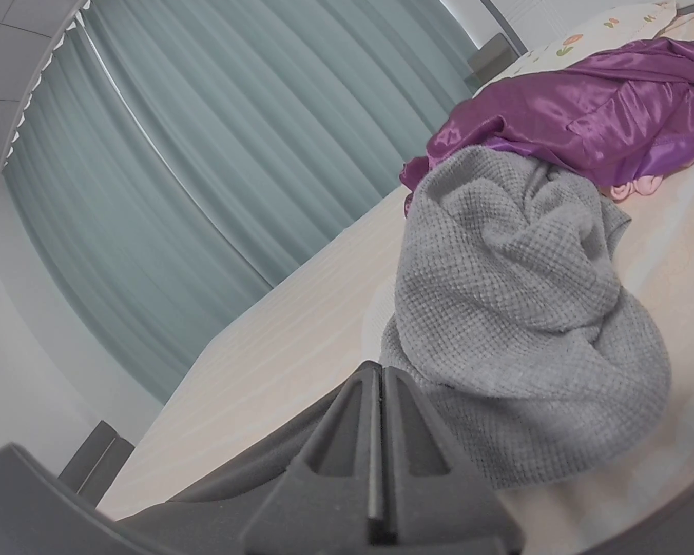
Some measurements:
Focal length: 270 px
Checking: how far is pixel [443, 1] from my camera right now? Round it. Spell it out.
Eighty-six centimetres.
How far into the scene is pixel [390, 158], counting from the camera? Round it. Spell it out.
One hundred twenty-four centimetres.
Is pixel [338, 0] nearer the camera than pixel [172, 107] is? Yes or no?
Yes.
